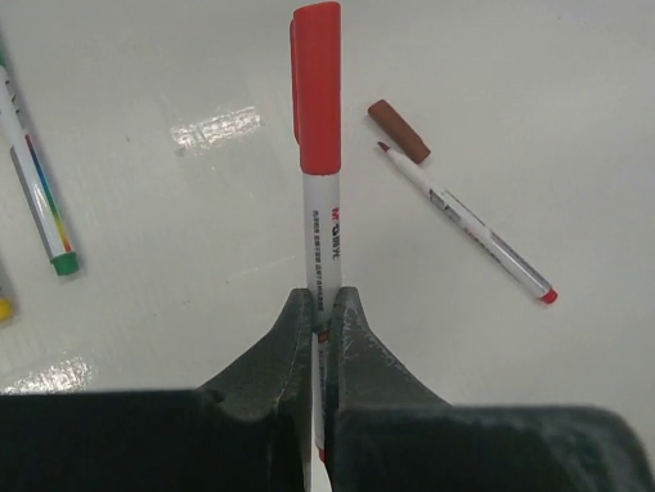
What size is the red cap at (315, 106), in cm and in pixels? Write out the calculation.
Real size ≈ 4.1 cm
Edge pixels: (315, 4), (315, 174)
Size in the image = 174 - 4 = 170 px
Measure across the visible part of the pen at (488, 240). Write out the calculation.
Real size ≈ 13.4 cm
Edge pixels: (381, 141), (553, 300)
Size in the image = sqrt((553 - 381)^2 + (300 - 141)^2) = 234 px
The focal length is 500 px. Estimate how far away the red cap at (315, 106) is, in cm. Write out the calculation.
Distance from the camera = focal length * real size / size in the image = 500 * 4.1 / 170 = 12.1 cm
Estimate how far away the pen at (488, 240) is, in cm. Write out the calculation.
Distance from the camera = focal length * real size / size in the image = 500 * 13.4 / 234 = 28.6 cm
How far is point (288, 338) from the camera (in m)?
0.103
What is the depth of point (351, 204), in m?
0.268
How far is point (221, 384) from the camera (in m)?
0.080
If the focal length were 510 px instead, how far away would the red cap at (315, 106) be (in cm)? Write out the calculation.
Distance from the camera = focal length * real size / size in the image = 510 * 4.1 / 170 = 12.3 cm
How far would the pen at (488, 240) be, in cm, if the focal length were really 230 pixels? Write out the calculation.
Distance from the camera = focal length * real size / size in the image = 230 * 13.4 / 234 = 13.2 cm
